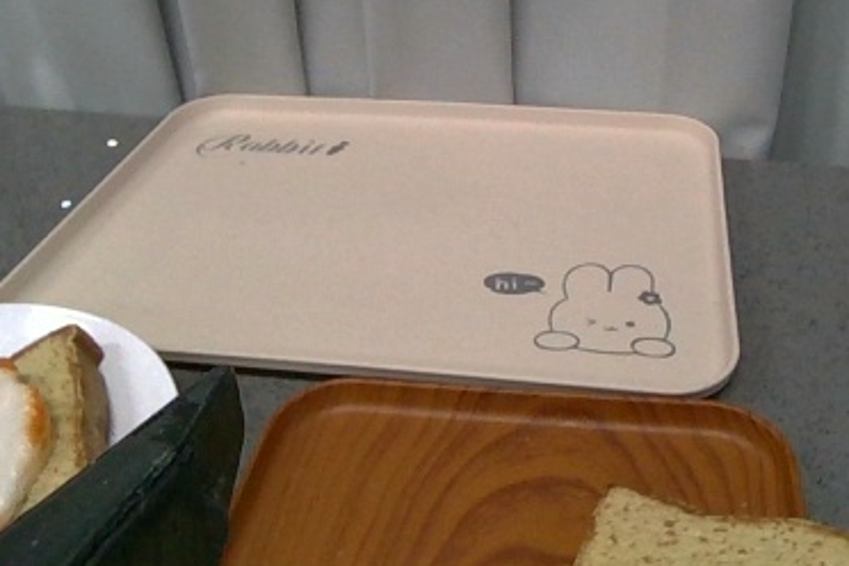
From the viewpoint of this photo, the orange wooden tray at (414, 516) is 357 millimeters away.
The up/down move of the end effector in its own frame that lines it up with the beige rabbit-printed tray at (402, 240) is 217 millimeters down.
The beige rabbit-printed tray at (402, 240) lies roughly 423 millimeters from the fingertips.
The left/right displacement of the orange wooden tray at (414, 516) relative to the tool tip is 52 millimeters to the left.
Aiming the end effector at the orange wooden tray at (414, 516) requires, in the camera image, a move down.
